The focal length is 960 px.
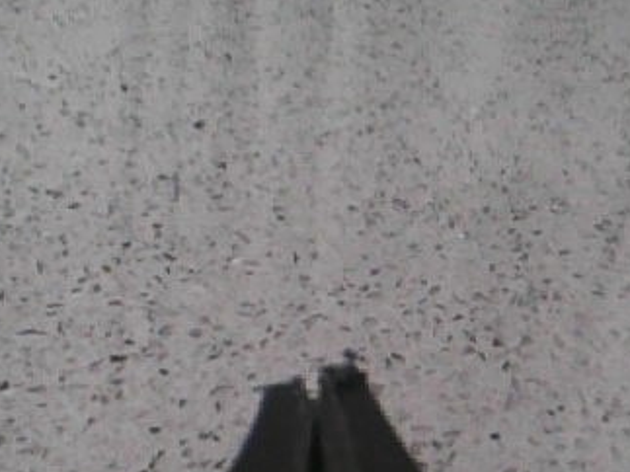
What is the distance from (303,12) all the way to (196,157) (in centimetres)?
8.7

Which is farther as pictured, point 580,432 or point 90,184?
point 90,184

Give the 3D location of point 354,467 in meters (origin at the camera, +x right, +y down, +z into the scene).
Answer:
(0.004, 0.021, 0.091)

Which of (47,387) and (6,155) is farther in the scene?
(6,155)

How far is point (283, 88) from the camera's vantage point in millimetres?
269

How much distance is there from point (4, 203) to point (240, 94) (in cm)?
7.5

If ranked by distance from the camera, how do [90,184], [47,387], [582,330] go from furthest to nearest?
[90,184], [582,330], [47,387]

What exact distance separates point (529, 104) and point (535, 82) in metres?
0.013

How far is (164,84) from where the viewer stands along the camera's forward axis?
26.5cm

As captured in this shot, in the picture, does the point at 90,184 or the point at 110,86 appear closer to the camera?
the point at 90,184

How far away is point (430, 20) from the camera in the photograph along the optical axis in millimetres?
310

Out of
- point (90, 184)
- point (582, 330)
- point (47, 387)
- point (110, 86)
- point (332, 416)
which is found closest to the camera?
point (332, 416)

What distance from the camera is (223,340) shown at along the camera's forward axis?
194 millimetres

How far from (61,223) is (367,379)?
0.258 feet

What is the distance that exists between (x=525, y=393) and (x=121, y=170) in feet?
0.355

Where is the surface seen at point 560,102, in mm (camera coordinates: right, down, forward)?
(71, -39, 277)

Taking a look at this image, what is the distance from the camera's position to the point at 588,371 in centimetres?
19.7

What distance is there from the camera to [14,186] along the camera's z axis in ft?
0.736

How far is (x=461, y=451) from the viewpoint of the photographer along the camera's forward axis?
178 mm

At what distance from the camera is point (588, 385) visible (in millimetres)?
194

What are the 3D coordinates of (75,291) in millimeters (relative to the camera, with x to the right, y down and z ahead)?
(-50, 11, 200)

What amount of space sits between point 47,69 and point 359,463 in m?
0.202

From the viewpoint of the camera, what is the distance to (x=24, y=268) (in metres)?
0.204
